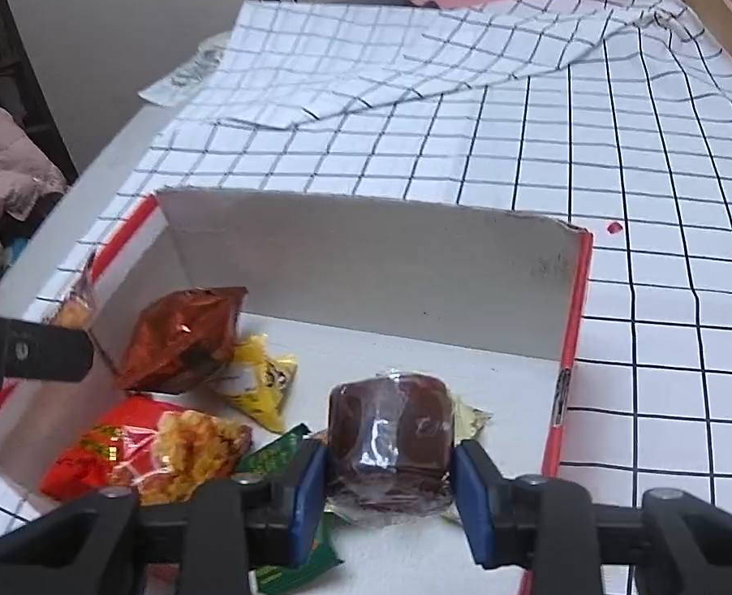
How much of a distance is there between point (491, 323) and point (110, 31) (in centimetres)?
101.8

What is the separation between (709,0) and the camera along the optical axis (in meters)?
0.659

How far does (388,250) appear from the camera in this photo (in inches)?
14.00

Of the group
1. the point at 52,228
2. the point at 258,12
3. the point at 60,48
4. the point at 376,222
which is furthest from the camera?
the point at 60,48

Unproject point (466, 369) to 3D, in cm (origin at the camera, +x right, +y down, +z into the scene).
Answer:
(6.3, 4.5, 37.5)

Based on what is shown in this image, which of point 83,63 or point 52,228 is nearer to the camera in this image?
point 52,228

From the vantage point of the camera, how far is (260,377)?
355mm

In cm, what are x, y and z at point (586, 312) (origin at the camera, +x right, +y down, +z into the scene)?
(15.0, 1.0, 39.4)

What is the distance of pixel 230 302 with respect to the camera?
32.9 cm

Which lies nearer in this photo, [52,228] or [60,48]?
[52,228]

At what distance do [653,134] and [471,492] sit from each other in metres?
0.540

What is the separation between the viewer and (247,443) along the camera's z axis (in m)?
0.348

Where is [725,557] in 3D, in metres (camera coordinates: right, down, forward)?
(0.053, 0.038, 0.071)

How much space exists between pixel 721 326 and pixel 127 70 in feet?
3.665

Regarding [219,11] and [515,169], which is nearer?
[515,169]

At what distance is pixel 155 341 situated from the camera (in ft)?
1.076

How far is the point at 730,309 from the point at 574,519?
1.208 ft

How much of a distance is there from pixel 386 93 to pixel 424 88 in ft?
0.143

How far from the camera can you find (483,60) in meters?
0.690

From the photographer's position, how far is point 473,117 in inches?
23.67

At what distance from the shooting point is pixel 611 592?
249mm

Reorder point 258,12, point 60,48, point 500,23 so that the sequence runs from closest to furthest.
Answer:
point 500,23, point 258,12, point 60,48

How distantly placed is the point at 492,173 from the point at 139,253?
0.311 metres
